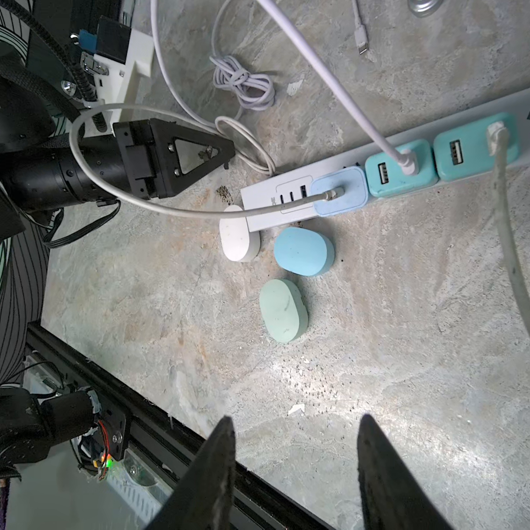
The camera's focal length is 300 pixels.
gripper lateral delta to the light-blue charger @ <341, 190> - Right 0.04 metres
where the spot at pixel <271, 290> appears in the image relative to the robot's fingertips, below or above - Above
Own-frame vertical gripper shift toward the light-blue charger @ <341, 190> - Up
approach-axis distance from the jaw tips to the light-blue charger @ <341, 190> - 0.15 metres
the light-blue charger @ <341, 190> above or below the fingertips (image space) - Above
